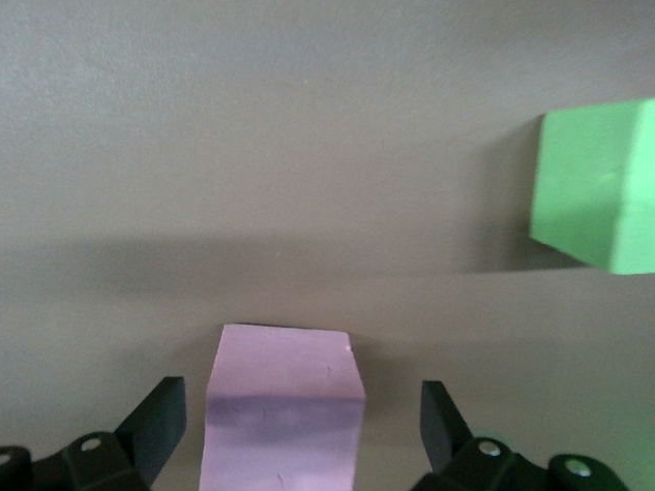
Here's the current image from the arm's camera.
[request] Roughly how much farther back than pixel (566, 461) is the pink cube at (280, 410)?
a: 0.005 meters
b: 0.025 meters
c: 0.012 meters
d: 0.055 meters
[reply] d
[request] camera distance: pixel (151, 410) less than pixel (294, 57)?
a: Yes
b: No
[reply] a
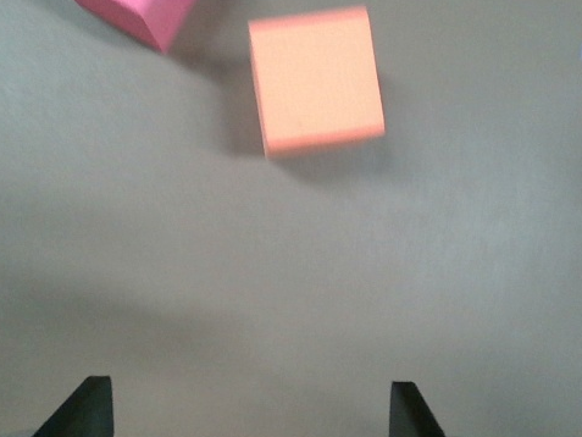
[request] Roughly how much farther back than the loose orange block at (314, 76) is pixel (526, 130)?
a: 0.040 meters
b: 0.071 meters
[reply] b
